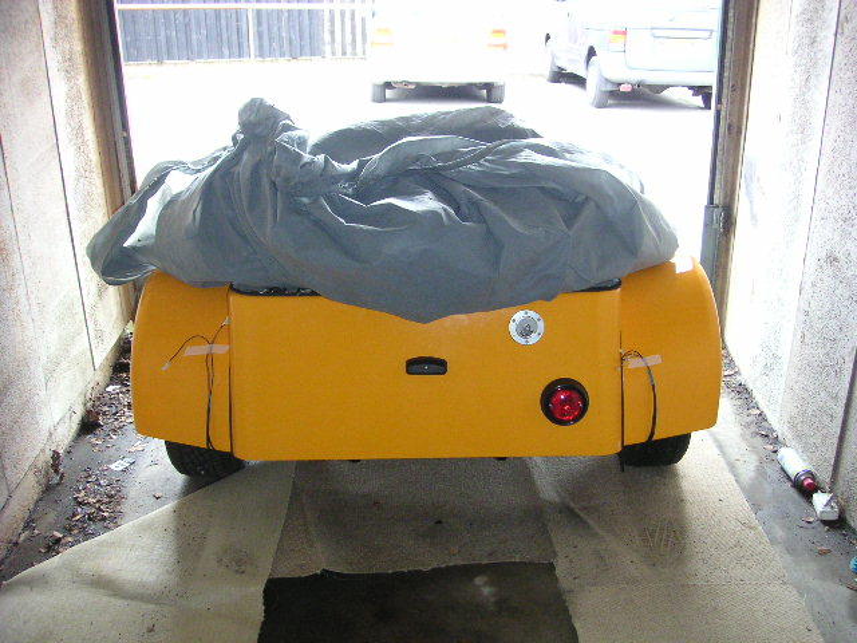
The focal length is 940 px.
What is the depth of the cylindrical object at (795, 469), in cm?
291.3
